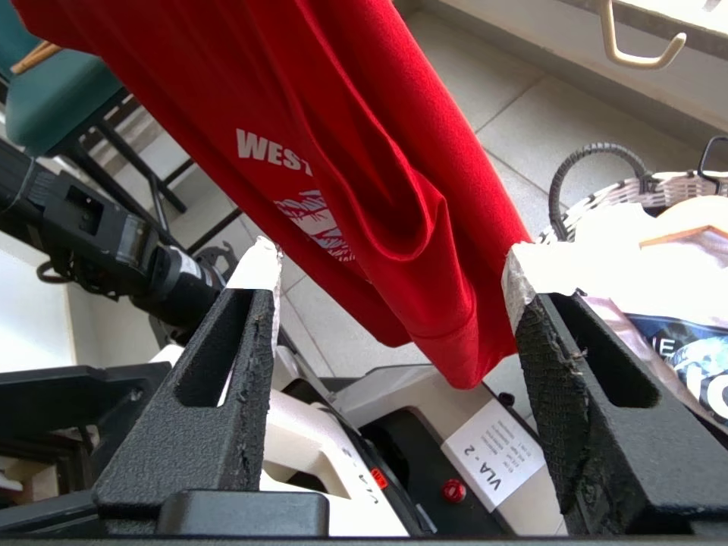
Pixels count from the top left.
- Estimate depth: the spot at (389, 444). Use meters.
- 0.720 m
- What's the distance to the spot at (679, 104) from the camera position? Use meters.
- 0.954 m
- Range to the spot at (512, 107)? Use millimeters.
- 1281 mm
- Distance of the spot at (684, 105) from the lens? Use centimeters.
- 94.6 cm
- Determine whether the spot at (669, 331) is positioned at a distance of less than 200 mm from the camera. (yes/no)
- no
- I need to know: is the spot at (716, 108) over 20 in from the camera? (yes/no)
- yes
